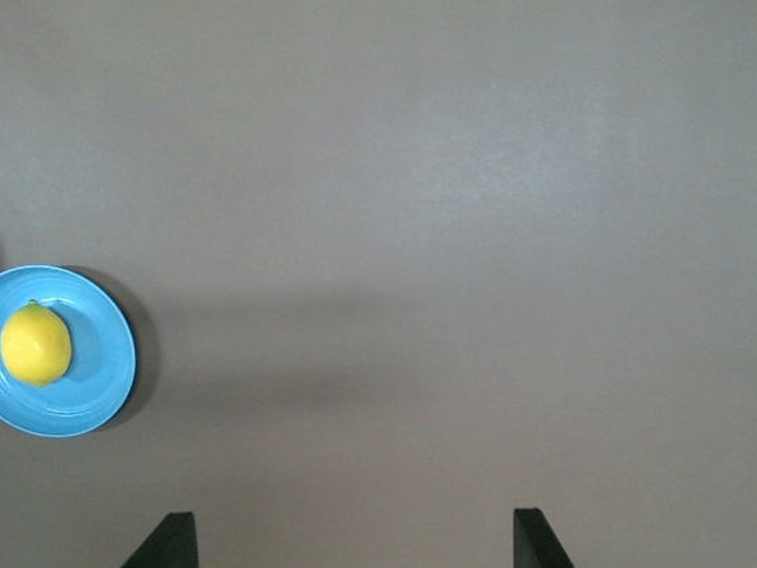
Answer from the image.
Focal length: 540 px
1. how far away is the blue plate seen at (72, 406) from the lemon seen at (35, 339)
0.102 meters
2. Grasp planning: width of the lemon seen at (35, 339)?
0.078 meters
3. i need the depth for the lemon seen at (35, 339)
0.554 meters
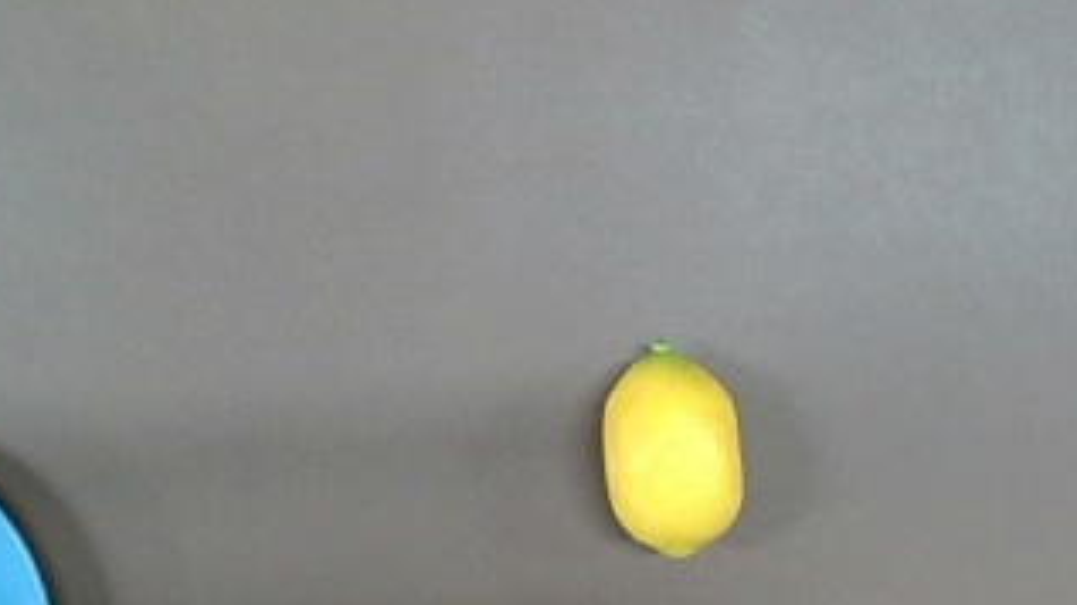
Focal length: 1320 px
4. i need the depth for the lemon seen at (671, 446)
0.544 meters
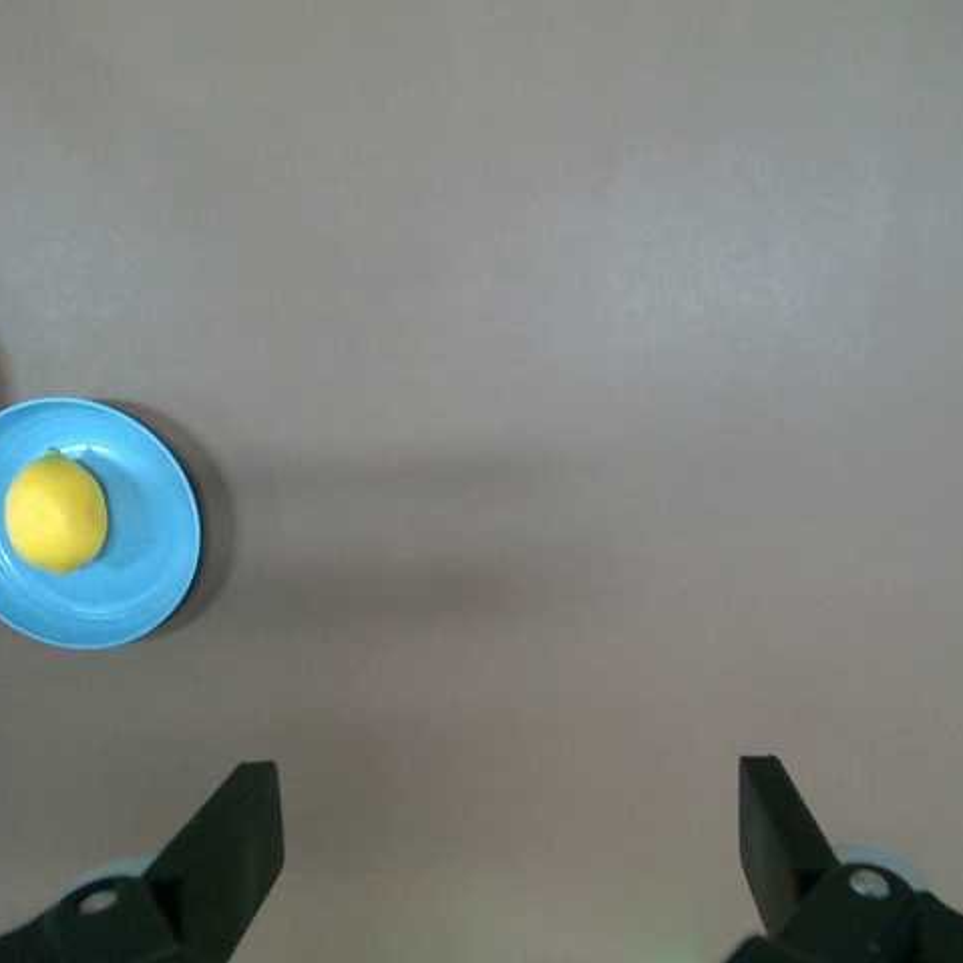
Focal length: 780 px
5. i need the depth for the blue plate seen at (119, 598)
0.615 meters
